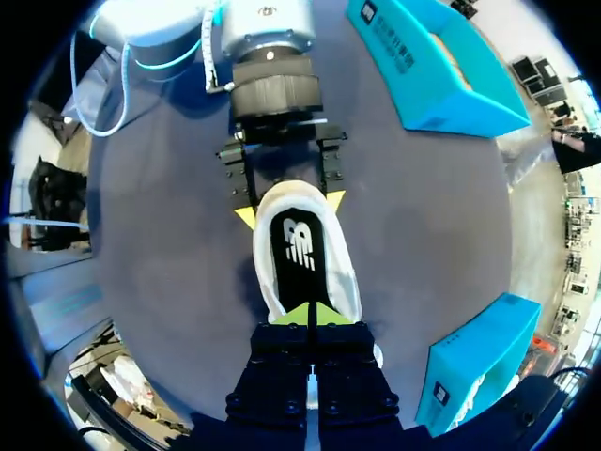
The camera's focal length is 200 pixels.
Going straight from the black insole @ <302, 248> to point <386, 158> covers 18.2cm.
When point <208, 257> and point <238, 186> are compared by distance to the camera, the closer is point <238, 186>.
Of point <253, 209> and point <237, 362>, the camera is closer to point <253, 209>.
